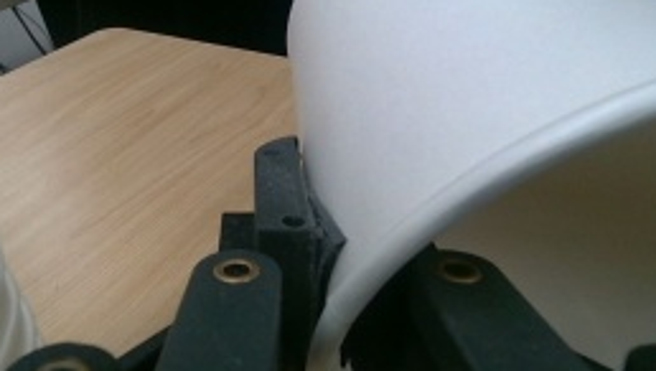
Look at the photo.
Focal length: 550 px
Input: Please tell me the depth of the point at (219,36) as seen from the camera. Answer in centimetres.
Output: Approximately 145.3 cm.
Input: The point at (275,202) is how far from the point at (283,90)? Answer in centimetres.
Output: About 38.1 cm.
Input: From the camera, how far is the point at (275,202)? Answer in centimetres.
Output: Approximately 8.6 cm.
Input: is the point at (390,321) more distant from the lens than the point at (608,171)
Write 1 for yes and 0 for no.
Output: 0
